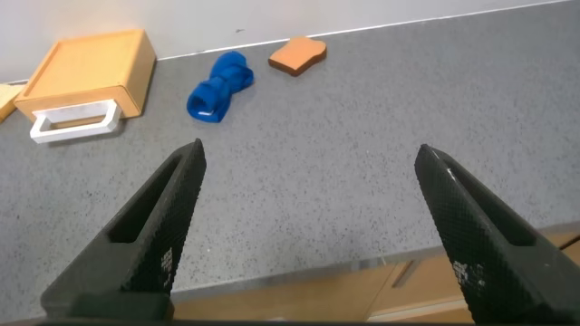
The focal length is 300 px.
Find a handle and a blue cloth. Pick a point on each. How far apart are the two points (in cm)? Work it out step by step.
Handle: pixel (105, 108), depth: about 54.3 cm
Blue cloth: pixel (230, 80), depth: about 57.1 cm
Offset across the image: about 23.6 cm
Depth offset = 57.1 - 54.3 = 2.8 cm
Distance = sqrt(offset across the image^2 + depth offset^2) = sqrt(23.6^2 + 2.8^2) = 23.8 cm
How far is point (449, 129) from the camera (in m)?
0.49
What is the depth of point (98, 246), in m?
0.07
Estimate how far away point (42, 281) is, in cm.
38.9
